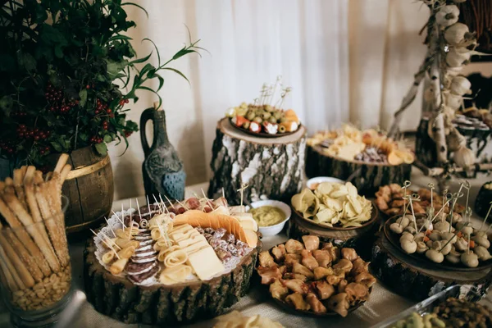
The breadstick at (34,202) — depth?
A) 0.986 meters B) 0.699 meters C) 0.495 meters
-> A) 0.986 meters
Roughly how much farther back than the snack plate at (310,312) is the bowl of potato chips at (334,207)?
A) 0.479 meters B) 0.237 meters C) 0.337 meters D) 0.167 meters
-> B) 0.237 meters
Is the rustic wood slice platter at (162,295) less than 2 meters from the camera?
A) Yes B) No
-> A) Yes
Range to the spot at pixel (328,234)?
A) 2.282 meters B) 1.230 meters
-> B) 1.230 meters
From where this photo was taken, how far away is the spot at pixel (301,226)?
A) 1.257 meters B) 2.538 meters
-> A) 1.257 meters
